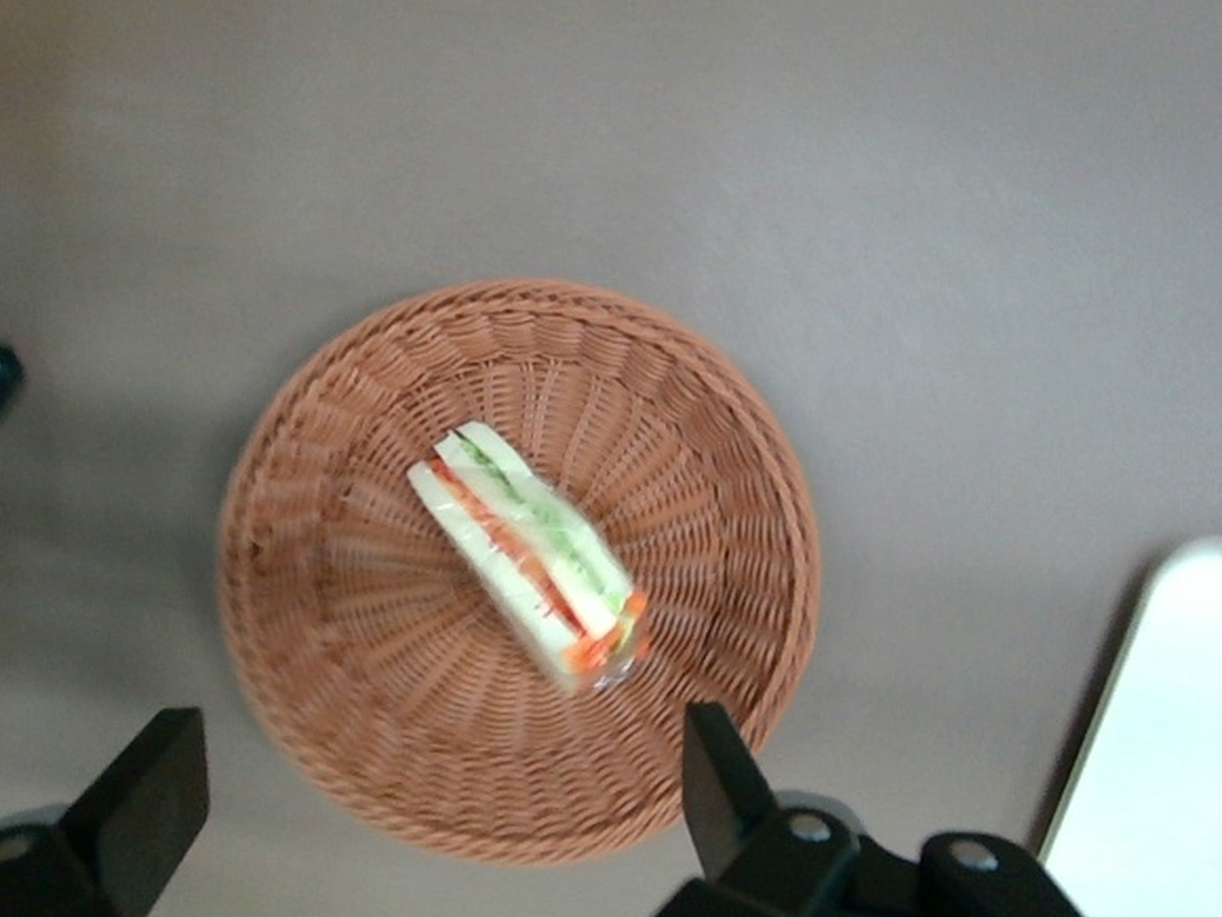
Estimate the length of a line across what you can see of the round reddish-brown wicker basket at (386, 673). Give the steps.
Physical span: about 28.6 cm
Opposite edges: (297, 762), (736, 373)
Apparent span = sqrt((736 - 297)^2 + (762 - 373)^2) = 587 px
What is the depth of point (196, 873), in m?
0.473
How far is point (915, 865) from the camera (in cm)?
10.4
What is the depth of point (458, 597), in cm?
43.6
